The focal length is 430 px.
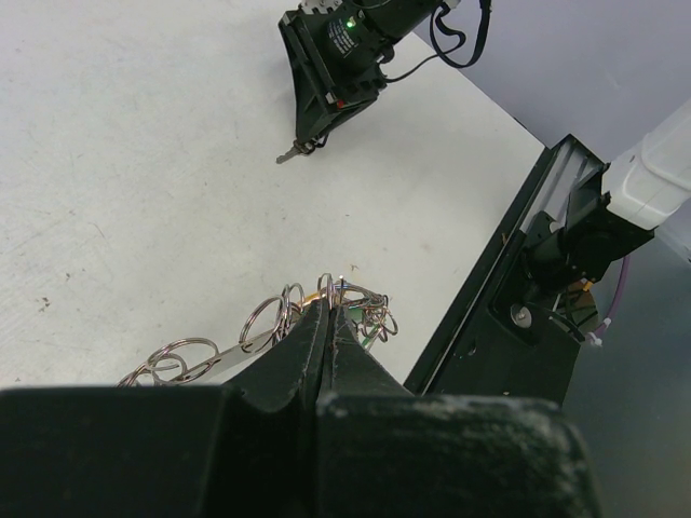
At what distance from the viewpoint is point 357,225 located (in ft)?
1.504

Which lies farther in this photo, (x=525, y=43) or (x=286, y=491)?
(x=525, y=43)

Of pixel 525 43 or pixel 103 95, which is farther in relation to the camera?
pixel 525 43

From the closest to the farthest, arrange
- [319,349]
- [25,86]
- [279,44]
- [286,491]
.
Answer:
[286,491], [319,349], [25,86], [279,44]

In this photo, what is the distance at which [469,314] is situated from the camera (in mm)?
466

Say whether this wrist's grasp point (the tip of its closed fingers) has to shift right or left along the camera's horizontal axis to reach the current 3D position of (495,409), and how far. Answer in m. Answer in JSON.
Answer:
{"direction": "right", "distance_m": 0.017}

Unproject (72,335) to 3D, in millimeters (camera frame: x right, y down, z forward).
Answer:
(-201, 53, 313)

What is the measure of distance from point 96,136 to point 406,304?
338 millimetres

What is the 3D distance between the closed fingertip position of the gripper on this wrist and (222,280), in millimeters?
248

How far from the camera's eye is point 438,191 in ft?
1.740

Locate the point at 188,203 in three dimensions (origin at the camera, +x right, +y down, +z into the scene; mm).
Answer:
(-145, -56, 396)

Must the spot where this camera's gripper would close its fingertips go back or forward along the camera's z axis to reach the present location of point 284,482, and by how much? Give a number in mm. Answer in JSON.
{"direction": "back", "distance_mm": 87}

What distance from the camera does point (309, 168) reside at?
1.535 ft

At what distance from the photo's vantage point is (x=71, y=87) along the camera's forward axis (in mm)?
403

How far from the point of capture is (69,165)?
369 millimetres

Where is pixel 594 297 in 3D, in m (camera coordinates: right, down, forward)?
(0.331, 0.044, 0.554)

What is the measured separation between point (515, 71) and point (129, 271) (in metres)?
0.643

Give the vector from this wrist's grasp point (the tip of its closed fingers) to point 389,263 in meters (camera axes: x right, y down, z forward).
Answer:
(0.054, -0.017, 0.302)

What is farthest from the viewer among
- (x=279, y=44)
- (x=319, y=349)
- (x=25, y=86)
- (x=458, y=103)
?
(x=458, y=103)

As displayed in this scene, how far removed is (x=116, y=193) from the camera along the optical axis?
14.70 inches

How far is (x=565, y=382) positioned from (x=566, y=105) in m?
0.446

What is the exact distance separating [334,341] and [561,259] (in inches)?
17.14

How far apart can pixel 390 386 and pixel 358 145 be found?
1.529 feet

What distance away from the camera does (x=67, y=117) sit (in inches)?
15.27

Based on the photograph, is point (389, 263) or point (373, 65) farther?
point (389, 263)

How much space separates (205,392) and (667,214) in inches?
18.21

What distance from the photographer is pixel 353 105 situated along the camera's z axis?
1.327 feet
